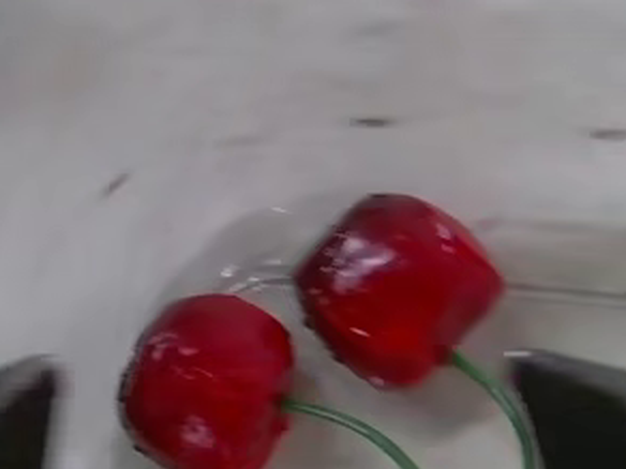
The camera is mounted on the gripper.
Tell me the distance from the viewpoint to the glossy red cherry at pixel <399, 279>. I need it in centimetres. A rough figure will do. 13
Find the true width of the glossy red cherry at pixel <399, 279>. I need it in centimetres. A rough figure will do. 3
